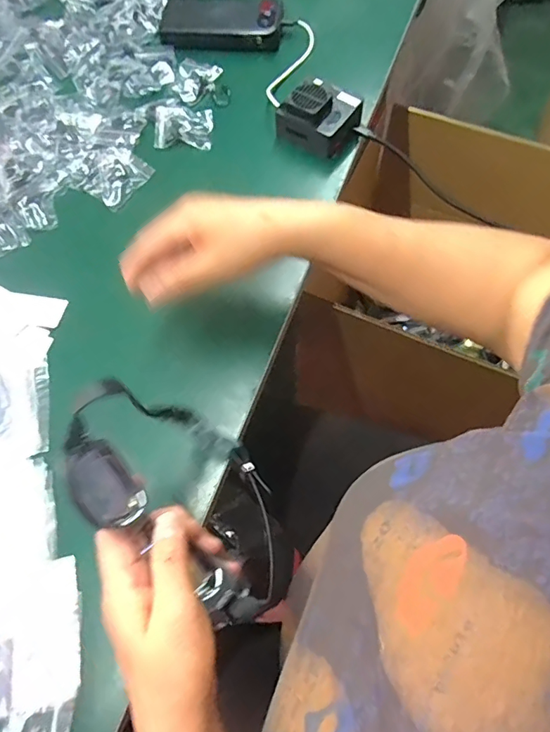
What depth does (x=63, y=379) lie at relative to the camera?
45.8 centimetres

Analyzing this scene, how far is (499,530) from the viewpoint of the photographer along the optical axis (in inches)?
8.09

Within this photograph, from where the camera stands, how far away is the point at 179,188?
0.547m

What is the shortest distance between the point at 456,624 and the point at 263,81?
62.2 cm

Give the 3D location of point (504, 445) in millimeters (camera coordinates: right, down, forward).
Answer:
(111, 39, 229)

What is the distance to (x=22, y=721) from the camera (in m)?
0.341

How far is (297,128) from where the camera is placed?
53.7 centimetres

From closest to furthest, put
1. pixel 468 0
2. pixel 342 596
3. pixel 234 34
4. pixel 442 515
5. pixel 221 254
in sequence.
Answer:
pixel 442 515, pixel 342 596, pixel 221 254, pixel 234 34, pixel 468 0

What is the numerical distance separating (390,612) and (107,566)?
175 mm

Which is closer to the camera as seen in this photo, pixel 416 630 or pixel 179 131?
pixel 416 630

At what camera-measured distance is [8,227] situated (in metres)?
0.521

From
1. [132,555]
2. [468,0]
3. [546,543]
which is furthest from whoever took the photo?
[468,0]

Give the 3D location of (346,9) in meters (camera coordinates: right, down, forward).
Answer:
(0.117, -0.583, 0.775)

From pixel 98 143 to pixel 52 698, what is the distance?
0.544m

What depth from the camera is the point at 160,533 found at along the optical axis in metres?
0.309

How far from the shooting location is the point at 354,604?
0.262 meters

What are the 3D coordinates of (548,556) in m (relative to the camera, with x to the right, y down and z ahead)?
(0.105, 0.073, 0.183)

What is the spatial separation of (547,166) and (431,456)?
64.7cm

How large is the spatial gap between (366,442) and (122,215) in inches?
16.65

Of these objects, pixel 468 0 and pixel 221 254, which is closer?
pixel 221 254

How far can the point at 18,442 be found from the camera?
422 millimetres

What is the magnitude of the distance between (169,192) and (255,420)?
1.009 ft

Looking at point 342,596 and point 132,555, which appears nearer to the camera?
point 342,596
